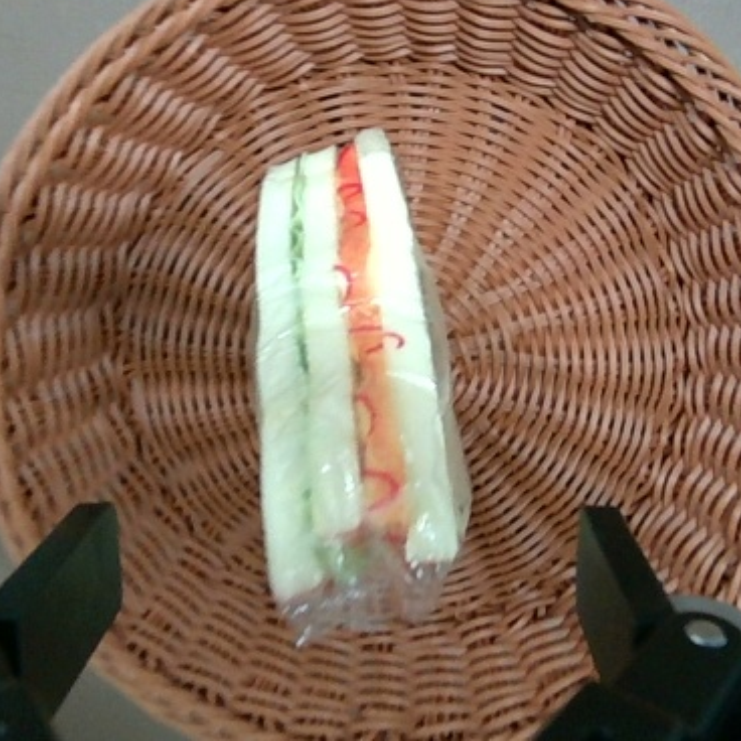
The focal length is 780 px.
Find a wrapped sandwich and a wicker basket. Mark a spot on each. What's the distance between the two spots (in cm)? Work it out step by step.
Wrapped sandwich: pixel (351, 381), depth ≈ 20.6 cm
Wicker basket: pixel (649, 280), depth ≈ 29.4 cm
Difference across the image ≈ 10.8 cm
Depth difference = 29.4 − 20.6 = 8.8 cm
Distance = √(difference across the image² + depth difference²) = √(10.8² + 8.8²) = 13.9 cm
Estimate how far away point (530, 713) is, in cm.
27.5
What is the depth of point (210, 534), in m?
0.306
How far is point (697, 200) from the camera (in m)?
0.275
